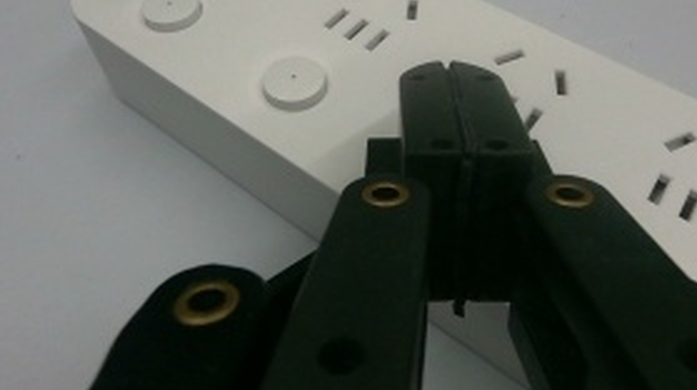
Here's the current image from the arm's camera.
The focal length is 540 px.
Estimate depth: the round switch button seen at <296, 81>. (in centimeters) 12
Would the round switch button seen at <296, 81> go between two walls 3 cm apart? Yes
